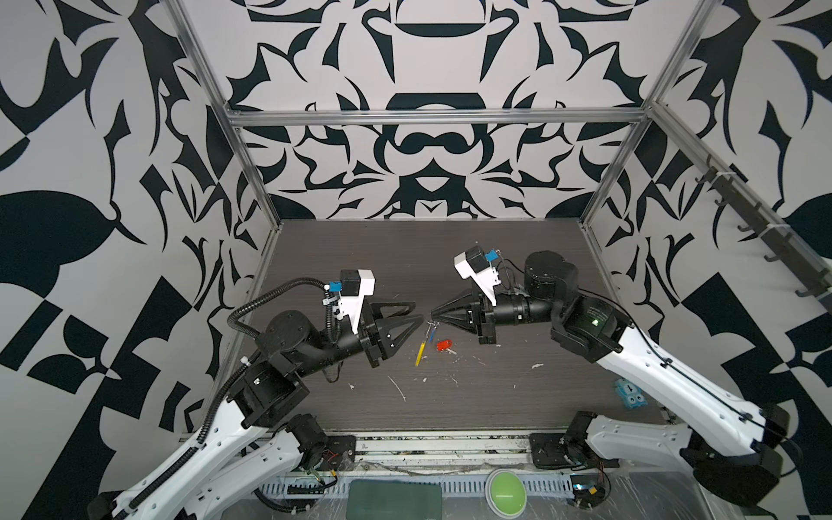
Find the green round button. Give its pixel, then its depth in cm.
(503, 488), 69.2 cm
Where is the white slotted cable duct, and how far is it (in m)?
(277, 486), 0.717 m
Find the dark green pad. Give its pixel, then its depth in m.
(364, 496), 0.689 m
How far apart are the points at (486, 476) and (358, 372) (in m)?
0.386
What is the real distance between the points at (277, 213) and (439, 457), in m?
0.984
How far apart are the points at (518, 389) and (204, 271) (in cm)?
88.5
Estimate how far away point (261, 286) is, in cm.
108.2
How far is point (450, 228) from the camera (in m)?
1.241
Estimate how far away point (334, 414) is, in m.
0.817
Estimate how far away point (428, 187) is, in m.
1.176
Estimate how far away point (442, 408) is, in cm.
82.2
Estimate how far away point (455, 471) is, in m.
0.733
